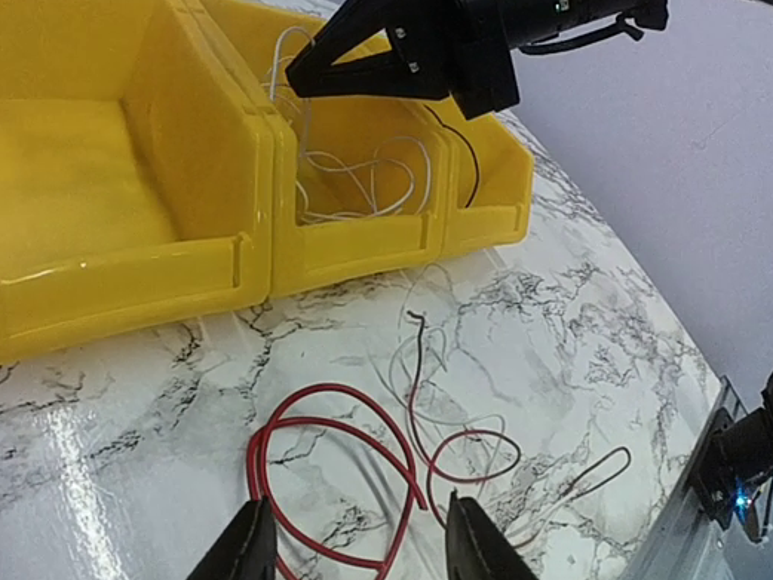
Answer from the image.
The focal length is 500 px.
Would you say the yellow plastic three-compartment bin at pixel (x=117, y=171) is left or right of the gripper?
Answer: left
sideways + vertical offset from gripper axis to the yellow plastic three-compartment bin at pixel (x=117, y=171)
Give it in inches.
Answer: 4.9 to the left, then 1.2 up
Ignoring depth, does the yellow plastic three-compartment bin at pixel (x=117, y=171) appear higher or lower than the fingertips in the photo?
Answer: higher
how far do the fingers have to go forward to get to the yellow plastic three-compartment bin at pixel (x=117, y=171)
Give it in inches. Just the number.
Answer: 6.7
